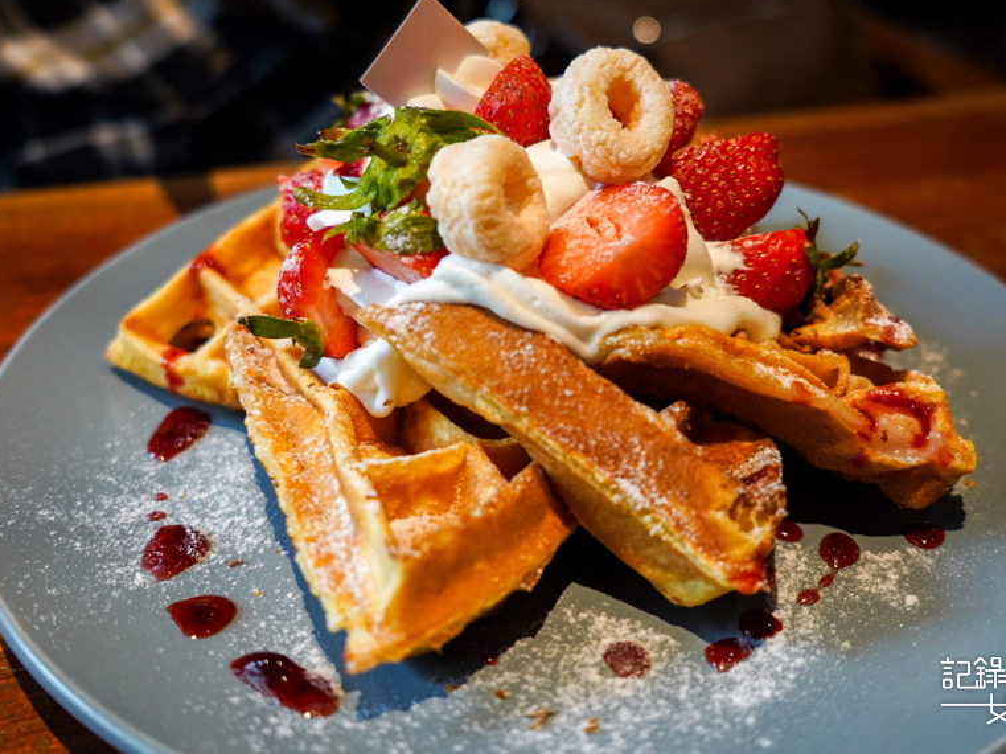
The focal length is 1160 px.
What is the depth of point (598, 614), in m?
0.228
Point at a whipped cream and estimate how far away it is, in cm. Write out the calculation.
Position in the image: (526, 295)
Edge pixels: (348, 311), (776, 315)
Size in the image = √((776 − 348)² + (315 − 311)²) = 428 px
True size ≈ 9.1 cm
Distance = focal length × true size ÷ size in the image = 1160 × 9.1 ÷ 428 = 24.7 cm
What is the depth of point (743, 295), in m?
0.258
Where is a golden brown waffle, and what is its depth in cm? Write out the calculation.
Position in the image: (599, 450)
Edge pixels: (369, 307), (762, 573)
Size in the image = √((762 − 369)² + (573 − 307)²) = 475 px
True size ≈ 9.1 cm
Distance = focal length × true size ÷ size in the image = 1160 × 9.1 ÷ 475 = 22.2 cm
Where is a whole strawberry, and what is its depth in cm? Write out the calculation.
Position in the image: (785, 266)
Edge pixels: (729, 279), (857, 249)
Size in the image = √((857 − 729)² + (279 − 249)²) = 131 px
True size ≈ 2.9 cm
Distance = focal length × true size ÷ size in the image = 1160 × 2.9 ÷ 131 = 25.7 cm
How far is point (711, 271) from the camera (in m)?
0.255
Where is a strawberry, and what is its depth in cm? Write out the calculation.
Position in the image: (616, 246)
Edge pixels: (545, 278), (684, 216)
Size in the image = √((684 − 545)² + (278 − 216)²) = 152 px
True size ≈ 3.1 cm
Distance = focal length × true size ÷ size in the image = 1160 × 3.1 ÷ 152 = 23.7 cm
